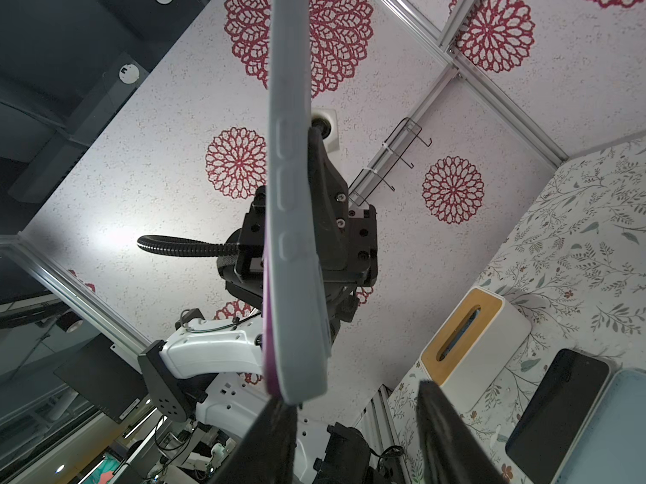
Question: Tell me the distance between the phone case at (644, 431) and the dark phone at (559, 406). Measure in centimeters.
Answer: 8.1

